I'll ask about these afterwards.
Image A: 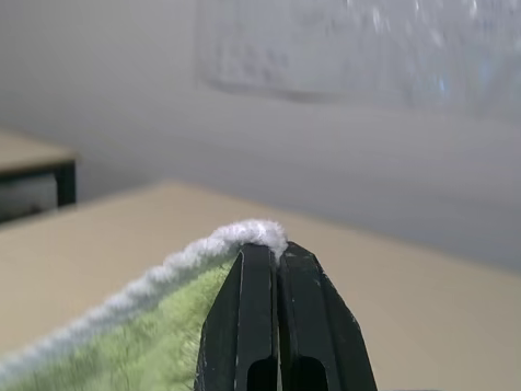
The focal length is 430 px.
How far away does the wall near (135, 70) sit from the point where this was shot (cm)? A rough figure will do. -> 144 centimetres
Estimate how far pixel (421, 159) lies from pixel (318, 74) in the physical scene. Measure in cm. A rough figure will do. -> 34 centimetres
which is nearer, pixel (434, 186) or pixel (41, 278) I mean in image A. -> Pixel (41, 278)
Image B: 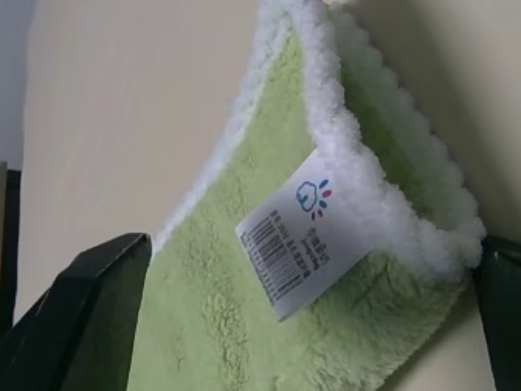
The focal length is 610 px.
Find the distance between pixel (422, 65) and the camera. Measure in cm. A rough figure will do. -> 17 centimetres
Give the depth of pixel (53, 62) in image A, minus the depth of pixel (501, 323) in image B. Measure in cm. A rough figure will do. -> 149 centimetres
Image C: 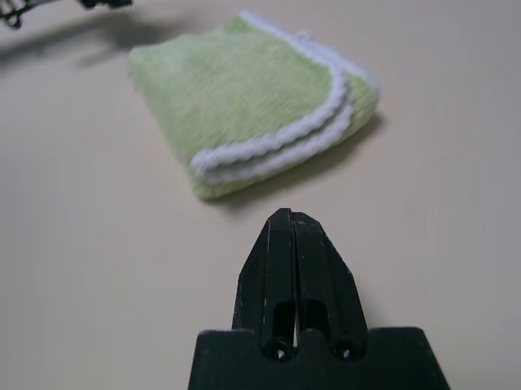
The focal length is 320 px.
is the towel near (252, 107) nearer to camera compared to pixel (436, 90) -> Yes
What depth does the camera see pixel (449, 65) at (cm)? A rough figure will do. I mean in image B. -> 16 centimetres
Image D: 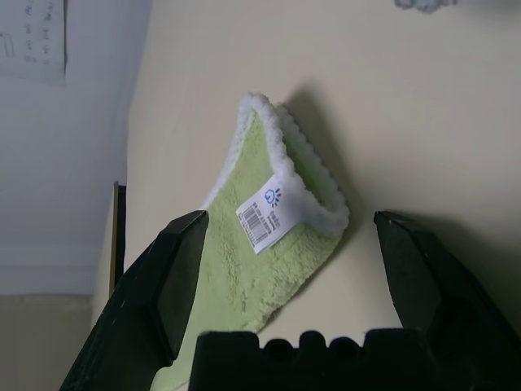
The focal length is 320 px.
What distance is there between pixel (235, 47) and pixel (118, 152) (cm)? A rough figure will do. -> 96 centimetres
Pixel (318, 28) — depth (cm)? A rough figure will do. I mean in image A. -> 112 centimetres
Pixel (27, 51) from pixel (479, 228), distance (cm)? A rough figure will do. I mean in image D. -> 117 centimetres
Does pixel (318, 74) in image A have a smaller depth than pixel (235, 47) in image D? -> No
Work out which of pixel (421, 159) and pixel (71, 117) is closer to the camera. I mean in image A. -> Pixel (421, 159)
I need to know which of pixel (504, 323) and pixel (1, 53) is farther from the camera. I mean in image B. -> Pixel (1, 53)
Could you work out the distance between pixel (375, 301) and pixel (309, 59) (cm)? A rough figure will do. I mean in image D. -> 15 centimetres
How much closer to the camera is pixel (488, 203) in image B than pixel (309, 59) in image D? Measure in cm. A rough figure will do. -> 6 centimetres
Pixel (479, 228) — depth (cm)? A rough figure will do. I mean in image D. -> 11 centimetres
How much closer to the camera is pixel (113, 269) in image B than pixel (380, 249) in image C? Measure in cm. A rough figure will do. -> 5 centimetres
